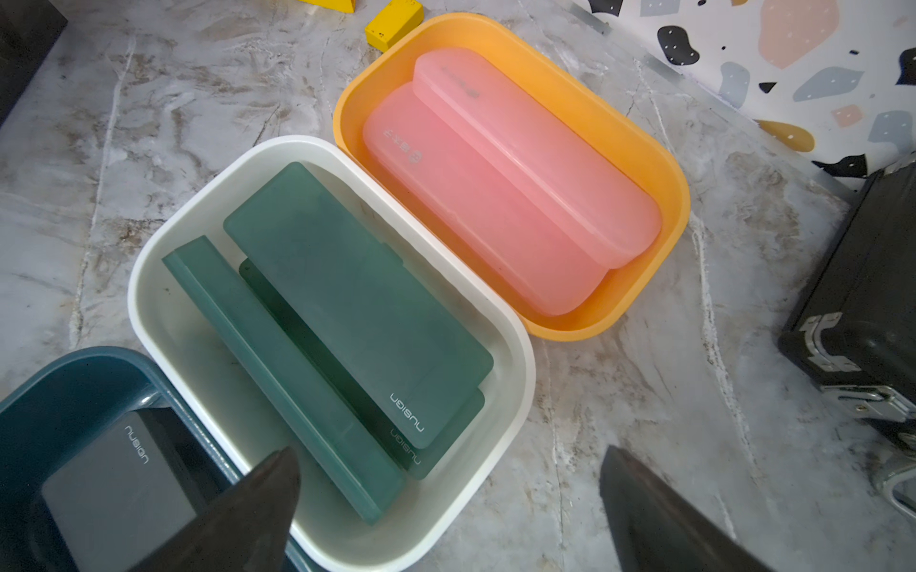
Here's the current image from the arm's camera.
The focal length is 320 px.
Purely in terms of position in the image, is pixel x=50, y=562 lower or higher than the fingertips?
In the image, pixel x=50, y=562 appears lower than the fingertips.
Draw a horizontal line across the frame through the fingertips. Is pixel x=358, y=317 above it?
Yes.
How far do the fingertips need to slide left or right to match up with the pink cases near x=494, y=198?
Maybe 3.1 cm to the right.
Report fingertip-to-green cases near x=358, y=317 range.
About 12.7 cm.
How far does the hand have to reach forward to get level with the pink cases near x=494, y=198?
Something like 17.7 cm.
